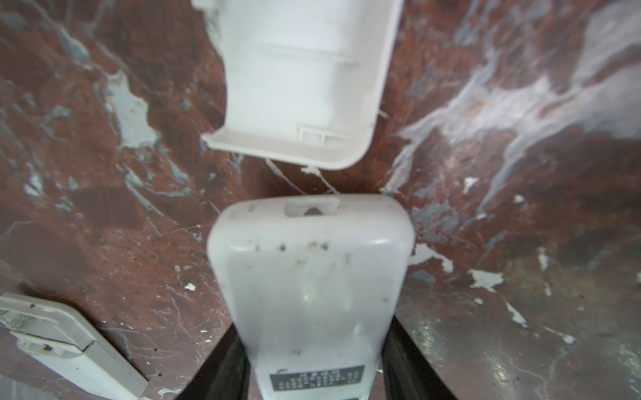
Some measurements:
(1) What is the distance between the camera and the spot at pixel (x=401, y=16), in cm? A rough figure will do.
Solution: 4
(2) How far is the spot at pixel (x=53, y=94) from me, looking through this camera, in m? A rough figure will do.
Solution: 0.07
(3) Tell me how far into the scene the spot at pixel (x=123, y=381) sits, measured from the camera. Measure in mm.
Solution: 186
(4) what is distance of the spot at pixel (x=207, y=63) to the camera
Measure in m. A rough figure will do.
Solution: 0.06
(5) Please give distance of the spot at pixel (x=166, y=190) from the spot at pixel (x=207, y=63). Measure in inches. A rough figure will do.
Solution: 2
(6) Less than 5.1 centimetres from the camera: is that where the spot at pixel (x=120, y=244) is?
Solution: no
